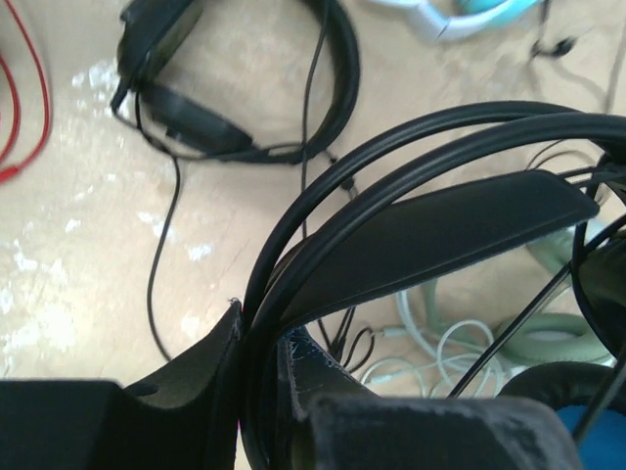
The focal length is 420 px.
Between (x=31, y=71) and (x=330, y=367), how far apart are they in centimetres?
35.1

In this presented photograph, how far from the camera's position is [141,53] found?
0.267 meters

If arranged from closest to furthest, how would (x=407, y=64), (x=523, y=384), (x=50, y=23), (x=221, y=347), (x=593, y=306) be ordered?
(x=221, y=347) < (x=593, y=306) < (x=523, y=384) < (x=50, y=23) < (x=407, y=64)

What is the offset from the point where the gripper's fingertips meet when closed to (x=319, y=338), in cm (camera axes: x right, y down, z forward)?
(2.2, 7.6, 27.0)

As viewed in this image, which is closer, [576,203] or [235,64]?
[576,203]

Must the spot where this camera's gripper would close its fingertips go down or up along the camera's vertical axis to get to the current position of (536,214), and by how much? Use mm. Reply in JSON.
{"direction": "up", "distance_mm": 31}

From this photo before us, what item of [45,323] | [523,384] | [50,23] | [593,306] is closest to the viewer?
[593,306]

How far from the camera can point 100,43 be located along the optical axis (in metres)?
0.325

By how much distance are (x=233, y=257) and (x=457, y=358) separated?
27.2cm

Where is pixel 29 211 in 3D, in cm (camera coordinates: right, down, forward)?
(-23.1, -1.9, 32.8)

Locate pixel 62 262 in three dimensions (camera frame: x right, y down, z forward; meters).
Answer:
(-0.212, 0.023, 0.340)

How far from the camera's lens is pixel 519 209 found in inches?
4.33

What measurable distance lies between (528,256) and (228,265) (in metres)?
0.330

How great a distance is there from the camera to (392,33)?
39.3 cm

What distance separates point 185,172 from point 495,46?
0.326 meters

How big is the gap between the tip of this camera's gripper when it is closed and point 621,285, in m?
0.132

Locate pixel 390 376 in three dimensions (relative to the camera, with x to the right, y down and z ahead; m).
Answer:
(0.081, 0.149, 0.447)

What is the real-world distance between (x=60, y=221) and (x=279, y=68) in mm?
227

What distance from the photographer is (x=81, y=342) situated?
1.163 feet

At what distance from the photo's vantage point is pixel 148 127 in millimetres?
344

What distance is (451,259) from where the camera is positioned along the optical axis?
0.105 meters

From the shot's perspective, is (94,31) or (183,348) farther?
(183,348)

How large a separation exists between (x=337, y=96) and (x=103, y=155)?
0.208 metres

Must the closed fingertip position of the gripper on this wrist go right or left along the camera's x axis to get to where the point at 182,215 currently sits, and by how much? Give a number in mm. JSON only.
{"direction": "left", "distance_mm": 99}

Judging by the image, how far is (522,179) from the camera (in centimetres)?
11.6

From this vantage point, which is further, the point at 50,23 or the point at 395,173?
the point at 50,23

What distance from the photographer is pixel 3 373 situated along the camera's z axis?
13.38 inches
